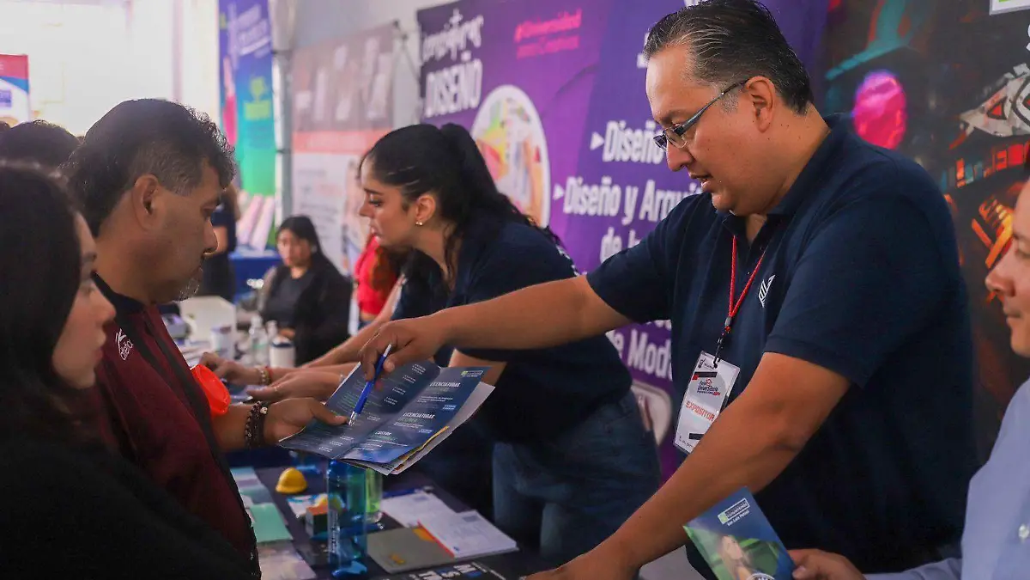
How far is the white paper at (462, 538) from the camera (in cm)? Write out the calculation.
Endpoints: (419, 521), (518, 549)
Physical span ≈ 22.3 cm
Span in the image = √((518 - 419)² + (549 - 521)²) = 103 px
Focal length ≈ 890 px
Depth = focal length · physical span / span in the image = 890 · 22.3 / 103 = 192.7 cm
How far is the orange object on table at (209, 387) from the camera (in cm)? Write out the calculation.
Endpoints: (200, 363), (223, 415)
Physical span ≈ 10.9 cm
Span in the image = √((223 - 200)² + (415 - 363)²) = 57 px
Depth = focal length · physical span / span in the image = 890 · 10.9 / 57 = 170.2 cm
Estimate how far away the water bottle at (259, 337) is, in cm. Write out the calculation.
Endpoints: (259, 314), (259, 365)
Physical span ≈ 22.5 cm
Span in the image = 365 - 314 = 51 px
Depth = focal length · physical span / span in the image = 890 · 22.5 / 51 = 392.6 cm
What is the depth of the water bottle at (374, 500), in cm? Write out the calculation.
Endpoints: (373, 469), (373, 524)
Physical span ≈ 12.6 cm
Span in the image = 524 - 469 = 55 px
Depth = focal length · physical span / span in the image = 890 · 12.6 / 55 = 203.9 cm
